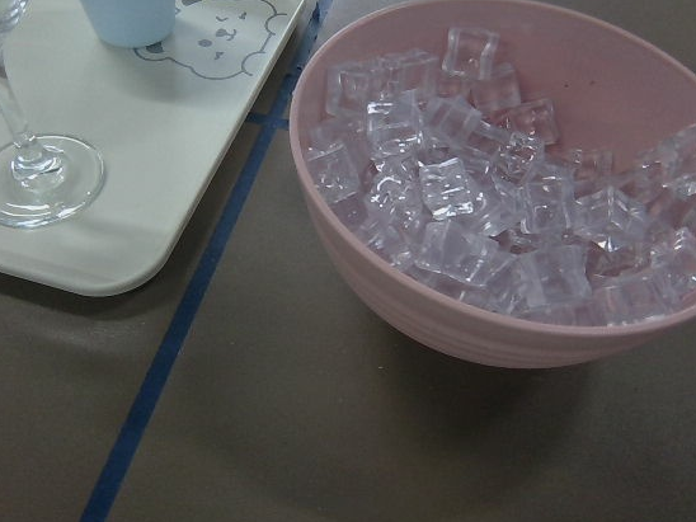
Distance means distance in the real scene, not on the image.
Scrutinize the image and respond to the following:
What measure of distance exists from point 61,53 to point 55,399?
257 millimetres

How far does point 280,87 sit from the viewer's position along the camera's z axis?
1.321 ft

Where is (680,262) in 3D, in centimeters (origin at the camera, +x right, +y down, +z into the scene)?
(13.6, 0.1, 24.3)

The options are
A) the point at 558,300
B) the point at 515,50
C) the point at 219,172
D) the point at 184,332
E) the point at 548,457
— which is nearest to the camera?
the point at 558,300

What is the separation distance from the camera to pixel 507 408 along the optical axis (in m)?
0.280

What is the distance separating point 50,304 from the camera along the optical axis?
0.963ft

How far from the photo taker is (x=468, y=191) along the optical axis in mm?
258

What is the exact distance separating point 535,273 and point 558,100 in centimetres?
13.0

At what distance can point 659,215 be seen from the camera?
27.2 centimetres

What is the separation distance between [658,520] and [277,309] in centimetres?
19.6

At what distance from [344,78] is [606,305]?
0.154 m

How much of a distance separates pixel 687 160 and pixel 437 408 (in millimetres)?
160

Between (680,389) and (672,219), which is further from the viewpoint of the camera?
(680,389)

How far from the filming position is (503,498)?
25.7cm

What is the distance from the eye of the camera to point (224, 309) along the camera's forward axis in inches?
11.79

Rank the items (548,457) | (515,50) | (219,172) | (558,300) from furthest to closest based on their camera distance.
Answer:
(219,172) → (515,50) → (548,457) → (558,300)

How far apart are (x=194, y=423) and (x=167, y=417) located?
13mm

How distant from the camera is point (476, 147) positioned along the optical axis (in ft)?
0.976

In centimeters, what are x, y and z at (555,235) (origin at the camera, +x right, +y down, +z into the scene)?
(9.5, -1.2, 27.2)

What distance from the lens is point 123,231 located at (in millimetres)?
321

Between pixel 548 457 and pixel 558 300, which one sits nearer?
pixel 558 300

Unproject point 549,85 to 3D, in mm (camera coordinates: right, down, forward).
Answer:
(111, -96, 326)

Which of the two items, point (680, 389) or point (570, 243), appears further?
point (680, 389)
